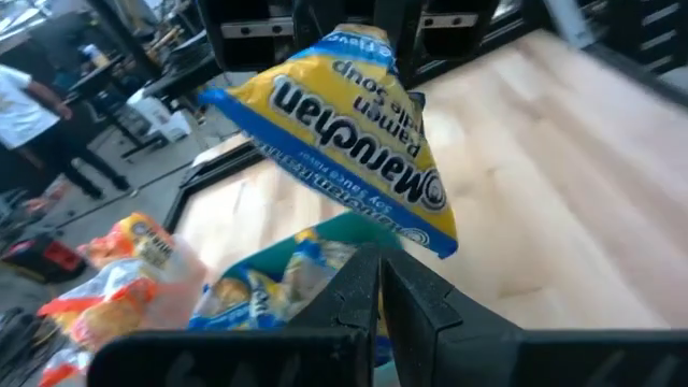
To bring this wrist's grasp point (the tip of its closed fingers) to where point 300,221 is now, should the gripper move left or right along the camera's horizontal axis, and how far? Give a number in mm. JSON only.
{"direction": "left", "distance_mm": 77}

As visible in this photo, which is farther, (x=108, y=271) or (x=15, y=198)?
(x=15, y=198)

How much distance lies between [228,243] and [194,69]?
26.37 inches

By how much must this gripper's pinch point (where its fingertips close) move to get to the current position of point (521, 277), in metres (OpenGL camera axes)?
(0.140, -0.051, -0.188)

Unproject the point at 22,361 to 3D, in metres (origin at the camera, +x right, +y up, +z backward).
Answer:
(-2.086, -1.057, -2.218)

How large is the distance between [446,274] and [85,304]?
390mm

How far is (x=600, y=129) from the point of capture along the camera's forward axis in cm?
36.7

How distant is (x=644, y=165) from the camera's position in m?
0.316

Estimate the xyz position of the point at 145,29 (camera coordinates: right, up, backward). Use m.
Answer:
(-0.609, 0.506, -1.042)

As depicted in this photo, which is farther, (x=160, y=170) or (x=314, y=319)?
(x=160, y=170)

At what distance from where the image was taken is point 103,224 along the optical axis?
130.47 inches

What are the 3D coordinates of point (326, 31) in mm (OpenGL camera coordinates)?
(-12, 96, -203)

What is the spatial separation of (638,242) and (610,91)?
8.38 inches

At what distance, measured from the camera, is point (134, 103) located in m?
3.755

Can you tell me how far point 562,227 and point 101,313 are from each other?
469 mm

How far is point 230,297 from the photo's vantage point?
316 millimetres

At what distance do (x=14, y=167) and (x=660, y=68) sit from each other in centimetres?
532.9

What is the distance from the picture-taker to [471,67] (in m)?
0.574

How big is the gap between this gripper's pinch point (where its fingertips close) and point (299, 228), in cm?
38.6

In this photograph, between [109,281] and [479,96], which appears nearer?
[109,281]

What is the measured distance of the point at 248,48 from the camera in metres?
0.230

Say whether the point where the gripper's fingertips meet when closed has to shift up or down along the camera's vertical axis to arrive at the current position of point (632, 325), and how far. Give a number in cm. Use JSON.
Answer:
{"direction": "down", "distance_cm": 7.0}

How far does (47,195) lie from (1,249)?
124.1 cm

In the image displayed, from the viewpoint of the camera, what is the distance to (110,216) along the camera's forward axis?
132.96 inches

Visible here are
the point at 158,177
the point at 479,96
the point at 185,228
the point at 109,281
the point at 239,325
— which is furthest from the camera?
the point at 158,177

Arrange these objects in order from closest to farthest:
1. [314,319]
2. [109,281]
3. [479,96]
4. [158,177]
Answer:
1. [314,319]
2. [109,281]
3. [479,96]
4. [158,177]

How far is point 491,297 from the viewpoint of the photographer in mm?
298
